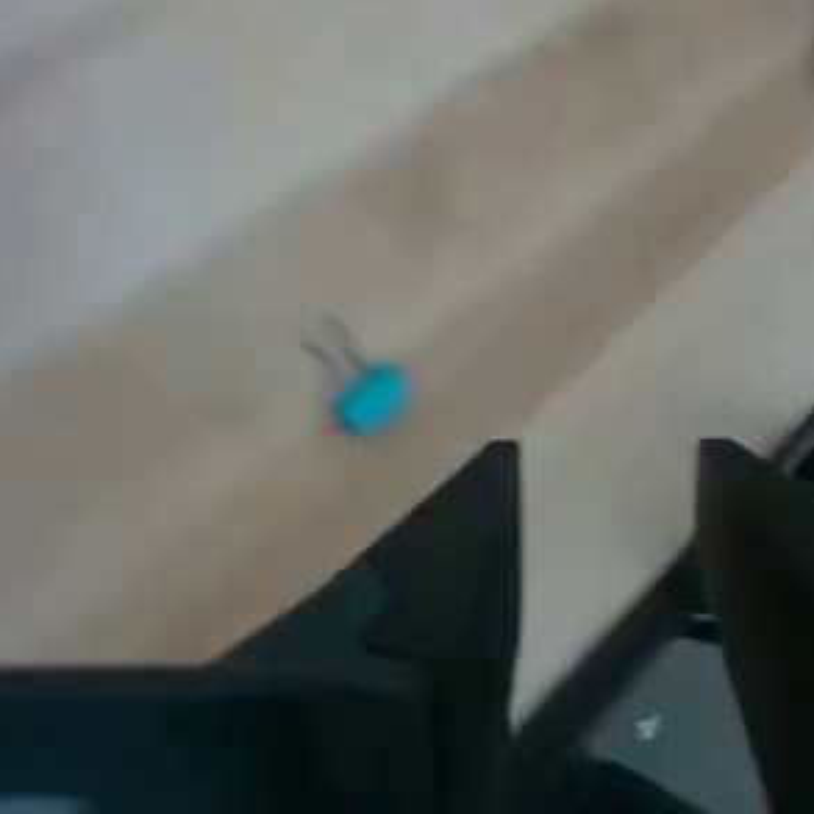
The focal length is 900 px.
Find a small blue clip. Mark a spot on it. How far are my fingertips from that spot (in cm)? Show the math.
Where the fingertips would meet: at (613, 480), depth: about 11.0 cm
Small blue clip: at (370, 401), depth: about 19.5 cm
Forward = object depth - fingertip depth = 19.5 - 11.0 = 8.5 cm
Right of the fingertips: about -4.5 cm
Down from the fingertips: about -0.2 cm
Total distance = sqrt(forward^2 + right^2 + down^2) = sqrt(8.5^2 + (-4.5)^2 + (-0.2)^2) = 9.6 cm
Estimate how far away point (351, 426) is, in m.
0.20
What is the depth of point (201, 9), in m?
0.17
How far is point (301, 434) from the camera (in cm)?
19.2
